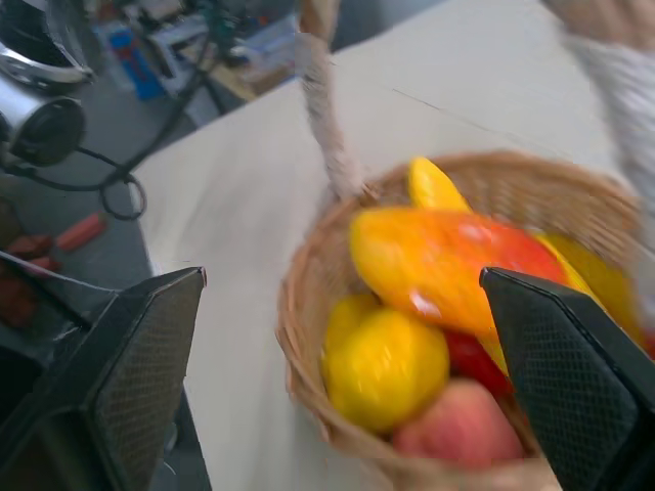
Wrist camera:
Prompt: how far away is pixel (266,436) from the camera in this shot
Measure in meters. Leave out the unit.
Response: 0.267

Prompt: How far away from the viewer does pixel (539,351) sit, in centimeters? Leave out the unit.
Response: 7.6

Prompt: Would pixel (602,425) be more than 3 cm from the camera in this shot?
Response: yep

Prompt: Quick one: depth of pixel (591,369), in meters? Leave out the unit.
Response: 0.063

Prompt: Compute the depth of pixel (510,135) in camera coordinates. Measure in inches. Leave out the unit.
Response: 16.2

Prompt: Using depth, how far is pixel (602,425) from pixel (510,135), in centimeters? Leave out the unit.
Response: 40.8

